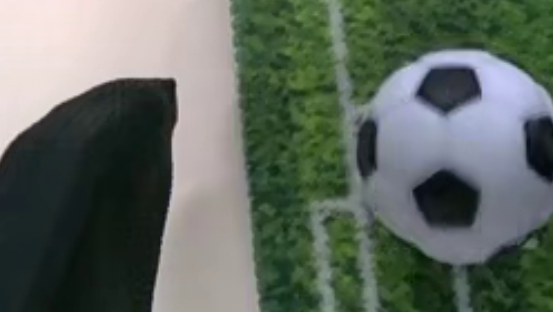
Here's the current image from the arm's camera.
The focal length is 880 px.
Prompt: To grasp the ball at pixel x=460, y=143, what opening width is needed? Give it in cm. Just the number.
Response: 2.4

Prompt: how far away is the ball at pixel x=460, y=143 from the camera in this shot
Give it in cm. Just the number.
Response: 9.4

